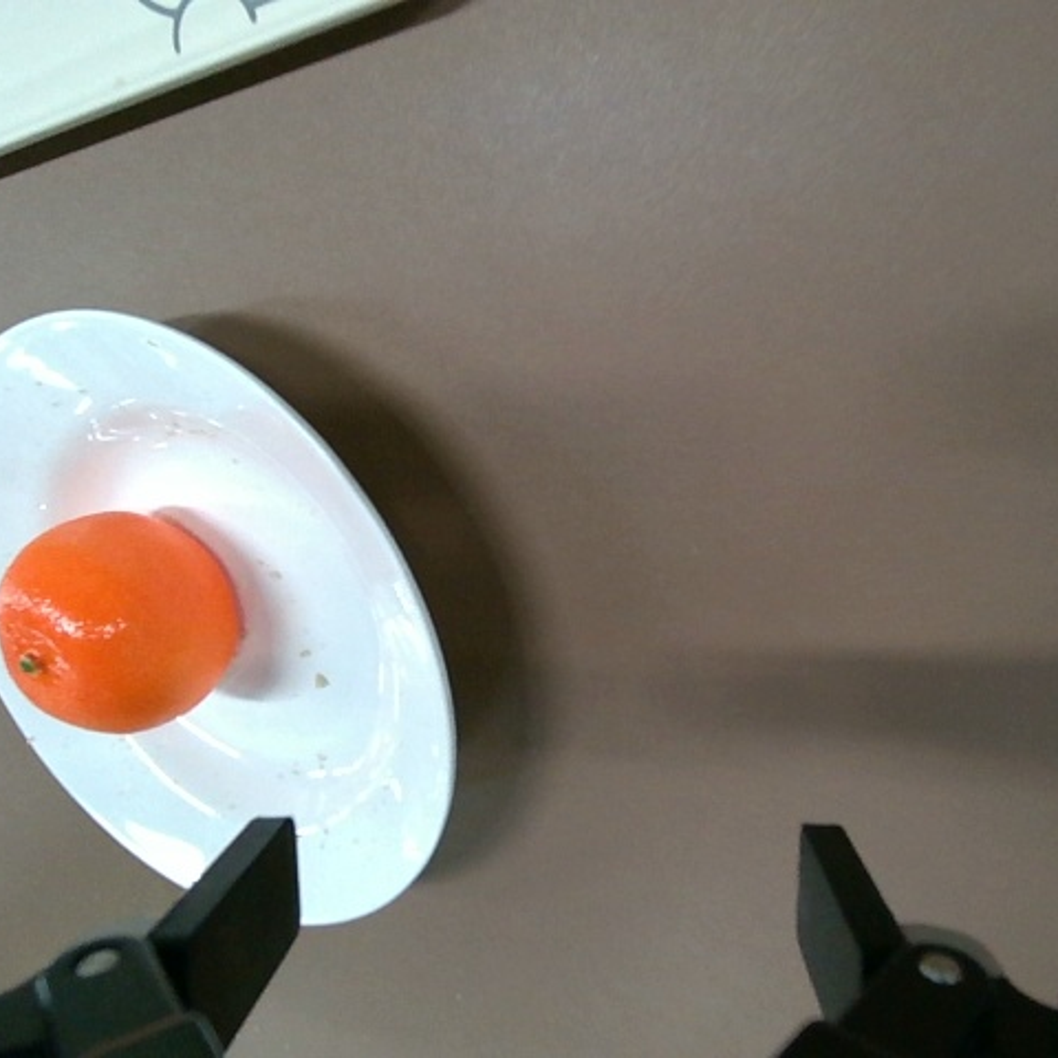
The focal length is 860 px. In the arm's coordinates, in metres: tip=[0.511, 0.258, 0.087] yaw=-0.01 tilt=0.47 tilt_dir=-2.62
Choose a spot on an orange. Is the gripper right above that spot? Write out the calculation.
Orange: at (117, 627)
Spot straight below the gripper: (701, 638)
Gap right in the picture ≈ -0.173 m
Gap up in the picture ≈ -0.004 m
Picture right, in the arm's axes = (cos(yaw), sin(yaw)) = (cos(-0.01), sin(-0.01)) = (1.000, -0.010)
Picture up, in the arm's axes = (-sin(yaw), cos(yaw)) = (0.010, 1.000)
Move = gap right * picture right + gap up * picture up = -0.173 * (1.000, -0.010) + (-0.004) * (0.010, 1.000) = (-0.173, -0.002) m
Goal = tip + move = (0.511, 0.258) + (-0.173, -0.002) = (0.338, 0.256) m
Length of the move = sqrt((-0.173)^2 + (-0.002)^2) = 0.173 m
Lined up (within 0.02 m)? 0.173 >= 0.02, so no
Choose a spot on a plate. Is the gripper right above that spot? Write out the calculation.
Plate: at (84, 413)
Spot straight below the gripper: (701, 638)
Gap right in the picture ≈ -0.206 m
Gap up in the picture ≈ 0.056 m
Picture right, in the arm's axes = (cos(yaw), sin(yaw)) = (cos(-0.01), sin(-0.01)) = (1.000, -0.010)
Picture up, in the arm's axes = (-sin(yaw), cos(yaw)) = (0.010, 1.000)
Move = gap right * picture right + gap up * picture up = -0.206 * (1.000, -0.010) + 0.056 * (0.010, 1.000) = (-0.205, 0.058) m
Goal = tip + move = (0.511, 0.258) + (-0.205, 0.058) = (0.306, 0.316) m
Length of the move = sqrt((-0.205)^2 + 0.058^2) = 0.213 m
Lined up (within 0.02 m)? 0.213 >= 0.02, so no
